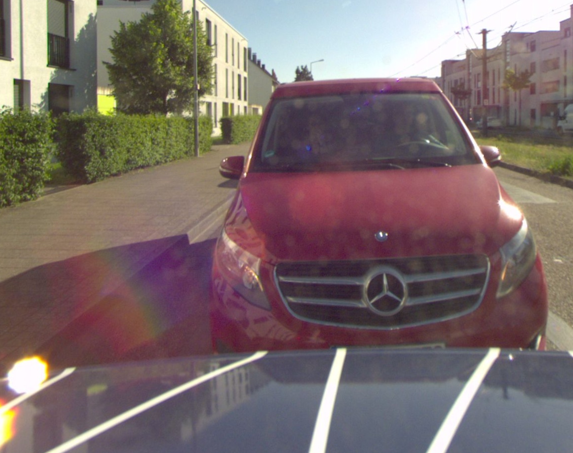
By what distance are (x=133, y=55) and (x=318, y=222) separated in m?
15.8

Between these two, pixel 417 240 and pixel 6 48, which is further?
pixel 6 48

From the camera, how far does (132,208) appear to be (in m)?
8.44

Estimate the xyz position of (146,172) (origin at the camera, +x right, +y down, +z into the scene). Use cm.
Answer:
(-376, -154, 1309)

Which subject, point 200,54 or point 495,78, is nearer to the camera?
point 200,54

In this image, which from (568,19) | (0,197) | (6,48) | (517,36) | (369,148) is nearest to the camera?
(369,148)

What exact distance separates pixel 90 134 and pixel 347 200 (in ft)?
28.9

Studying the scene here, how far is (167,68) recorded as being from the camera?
1649 cm

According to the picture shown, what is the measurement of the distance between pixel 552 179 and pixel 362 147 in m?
6.02

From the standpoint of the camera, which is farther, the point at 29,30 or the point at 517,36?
the point at 517,36

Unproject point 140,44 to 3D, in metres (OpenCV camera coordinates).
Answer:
(-5.21, -6.52, 16.03)

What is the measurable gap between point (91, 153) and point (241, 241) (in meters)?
8.72

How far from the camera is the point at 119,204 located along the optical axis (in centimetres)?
880

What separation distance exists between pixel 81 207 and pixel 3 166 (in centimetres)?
135

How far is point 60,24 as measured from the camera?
14675 mm

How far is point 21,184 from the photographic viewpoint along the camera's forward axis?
319 inches

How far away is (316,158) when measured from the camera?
13.3 feet

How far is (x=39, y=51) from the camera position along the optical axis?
1363 cm

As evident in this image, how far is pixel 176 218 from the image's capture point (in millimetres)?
7716

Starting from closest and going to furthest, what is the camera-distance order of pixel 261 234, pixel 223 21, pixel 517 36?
1. pixel 261 234
2. pixel 223 21
3. pixel 517 36

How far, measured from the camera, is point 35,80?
1365 centimetres

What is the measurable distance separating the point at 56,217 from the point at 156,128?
608 centimetres

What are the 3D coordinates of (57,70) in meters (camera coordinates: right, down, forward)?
(-7.13, -4.94, 14.55)
